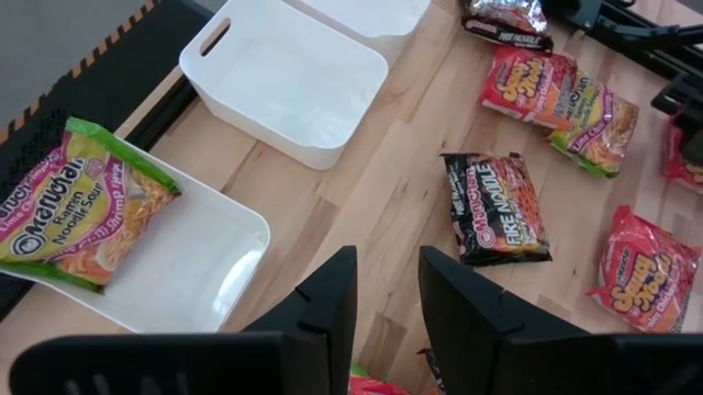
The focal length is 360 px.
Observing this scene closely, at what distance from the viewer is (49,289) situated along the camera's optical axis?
352 mm

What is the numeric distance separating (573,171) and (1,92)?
1.639 metres

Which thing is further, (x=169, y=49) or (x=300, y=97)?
(x=169, y=49)

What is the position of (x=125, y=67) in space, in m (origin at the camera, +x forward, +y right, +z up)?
(1.236, -0.804, 0.468)

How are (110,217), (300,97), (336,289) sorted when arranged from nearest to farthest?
(336,289)
(110,217)
(300,97)

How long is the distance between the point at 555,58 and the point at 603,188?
0.647 ft

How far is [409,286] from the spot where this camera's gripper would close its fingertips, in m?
0.321

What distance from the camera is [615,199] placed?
0.500 m

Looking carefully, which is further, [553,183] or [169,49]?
[169,49]

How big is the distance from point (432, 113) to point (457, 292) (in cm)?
45.3

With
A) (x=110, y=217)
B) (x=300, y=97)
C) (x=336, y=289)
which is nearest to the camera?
(x=336, y=289)

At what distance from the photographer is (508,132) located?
506 mm

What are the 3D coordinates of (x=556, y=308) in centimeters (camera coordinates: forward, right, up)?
(43.6, 24.9, -13.4)

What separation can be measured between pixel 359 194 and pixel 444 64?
0.815ft

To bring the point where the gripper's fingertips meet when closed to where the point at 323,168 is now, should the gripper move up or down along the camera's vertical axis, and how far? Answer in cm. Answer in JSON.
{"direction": "up", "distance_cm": 5.8}

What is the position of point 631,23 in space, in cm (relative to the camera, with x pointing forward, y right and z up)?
(59.0, 46.3, 29.7)

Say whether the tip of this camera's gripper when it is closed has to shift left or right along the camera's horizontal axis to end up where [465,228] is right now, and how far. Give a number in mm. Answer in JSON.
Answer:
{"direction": "right", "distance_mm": 117}

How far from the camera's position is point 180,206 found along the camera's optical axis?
38.6cm

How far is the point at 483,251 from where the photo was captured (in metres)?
0.400

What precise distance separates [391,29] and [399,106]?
100mm

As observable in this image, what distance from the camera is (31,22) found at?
4.065 feet

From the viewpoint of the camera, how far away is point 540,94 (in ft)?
1.540

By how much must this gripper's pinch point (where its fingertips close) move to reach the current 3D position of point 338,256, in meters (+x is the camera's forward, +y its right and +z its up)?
(-0.012, -0.014, 0.004)

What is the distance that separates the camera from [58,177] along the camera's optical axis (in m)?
0.280

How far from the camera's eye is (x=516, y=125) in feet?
1.680

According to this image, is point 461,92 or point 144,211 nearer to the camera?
point 144,211

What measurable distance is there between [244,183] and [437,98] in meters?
0.291
